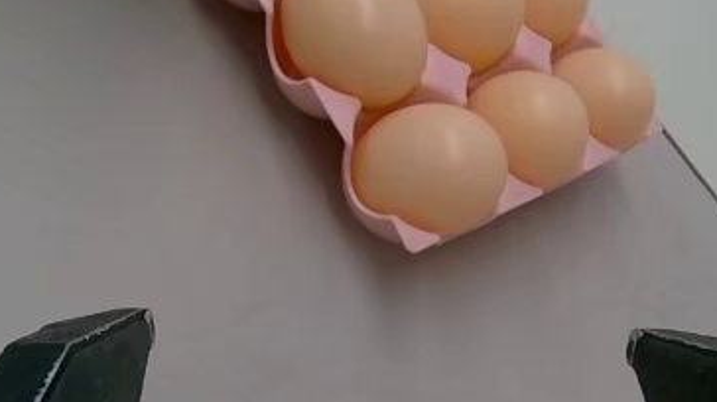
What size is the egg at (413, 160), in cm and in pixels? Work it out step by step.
True size ≈ 4.3 cm
Edge pixels: (354, 143), (502, 186)
Apparent size = √((502 - 354)² + (186 - 143)²) = 154 px
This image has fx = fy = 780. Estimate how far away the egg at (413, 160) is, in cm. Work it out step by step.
Distance = focal length × true size / apparent size = 780 × 4.3 / 154 = 21.8 cm
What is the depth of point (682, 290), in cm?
28.6
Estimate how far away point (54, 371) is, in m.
0.07
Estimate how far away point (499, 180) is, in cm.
22.1
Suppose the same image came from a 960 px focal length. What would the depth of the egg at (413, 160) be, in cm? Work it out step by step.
Distance = focal length × true size / apparent size = 960 × 4.3 / 154 = 26.8 cm
